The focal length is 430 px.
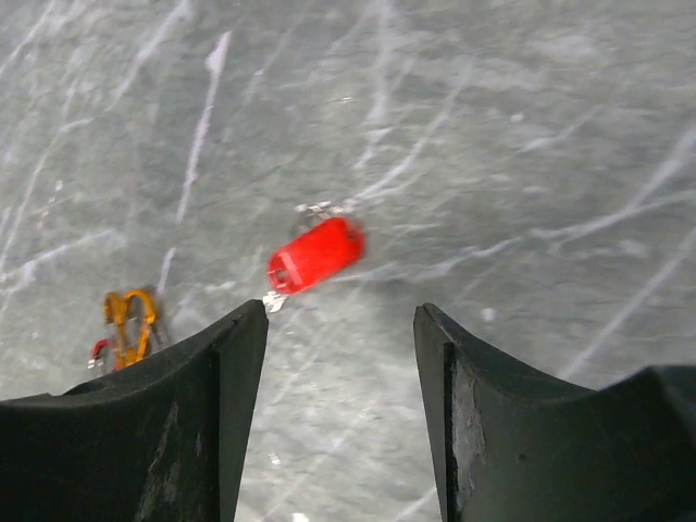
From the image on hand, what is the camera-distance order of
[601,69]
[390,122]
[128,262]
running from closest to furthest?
[601,69], [390,122], [128,262]

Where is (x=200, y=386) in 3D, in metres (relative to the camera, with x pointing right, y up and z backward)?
(-0.032, -0.027, -0.088)

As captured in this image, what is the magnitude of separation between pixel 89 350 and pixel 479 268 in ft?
0.756

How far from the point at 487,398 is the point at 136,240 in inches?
8.82

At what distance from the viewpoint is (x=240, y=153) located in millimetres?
209

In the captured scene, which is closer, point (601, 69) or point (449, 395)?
point (449, 395)

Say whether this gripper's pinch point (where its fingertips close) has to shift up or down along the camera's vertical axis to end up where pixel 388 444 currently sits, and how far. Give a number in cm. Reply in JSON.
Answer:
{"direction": "down", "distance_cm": 6.2}

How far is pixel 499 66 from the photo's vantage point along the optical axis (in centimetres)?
16.2

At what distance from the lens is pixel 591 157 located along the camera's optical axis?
0.151m

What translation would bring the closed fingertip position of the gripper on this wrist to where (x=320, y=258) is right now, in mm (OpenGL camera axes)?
(-12, 17, -33)

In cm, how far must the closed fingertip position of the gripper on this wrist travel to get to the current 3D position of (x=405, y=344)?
4.1

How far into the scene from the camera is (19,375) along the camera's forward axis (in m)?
0.280

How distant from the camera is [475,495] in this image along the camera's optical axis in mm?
78

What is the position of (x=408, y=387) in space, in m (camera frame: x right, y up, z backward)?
(0.022, -0.054, -0.178)

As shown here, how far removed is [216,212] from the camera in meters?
0.215

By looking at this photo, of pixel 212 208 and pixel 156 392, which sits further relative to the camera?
pixel 212 208

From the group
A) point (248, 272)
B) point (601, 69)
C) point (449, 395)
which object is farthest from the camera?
point (248, 272)

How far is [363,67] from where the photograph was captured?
7.24 inches

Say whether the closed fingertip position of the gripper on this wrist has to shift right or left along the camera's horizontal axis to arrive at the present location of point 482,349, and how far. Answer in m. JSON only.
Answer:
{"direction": "right", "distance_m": 0.031}

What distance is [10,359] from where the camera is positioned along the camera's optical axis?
28.4 cm

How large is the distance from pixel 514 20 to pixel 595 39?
30 millimetres

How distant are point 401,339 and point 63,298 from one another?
21.7cm

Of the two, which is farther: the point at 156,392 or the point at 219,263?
the point at 219,263

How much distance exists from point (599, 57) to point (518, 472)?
0.489ft

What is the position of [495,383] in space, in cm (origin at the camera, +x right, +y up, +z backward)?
(2.4, -2.2, -7.4)

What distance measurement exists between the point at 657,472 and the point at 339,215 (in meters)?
0.161

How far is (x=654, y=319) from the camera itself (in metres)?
0.144
